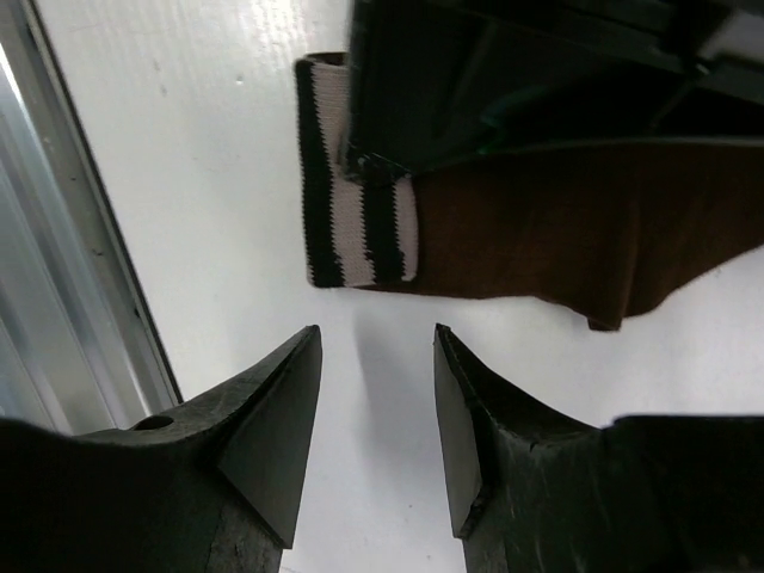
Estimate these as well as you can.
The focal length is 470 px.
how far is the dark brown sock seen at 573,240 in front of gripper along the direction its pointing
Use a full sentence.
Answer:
Depth-wise, along the approach, the dark brown sock seen at 573,240 lies in front of the fingers by 0.032 m.
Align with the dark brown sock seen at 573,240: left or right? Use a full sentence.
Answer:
To grasp the dark brown sock seen at 573,240, the jaws have to slide right.
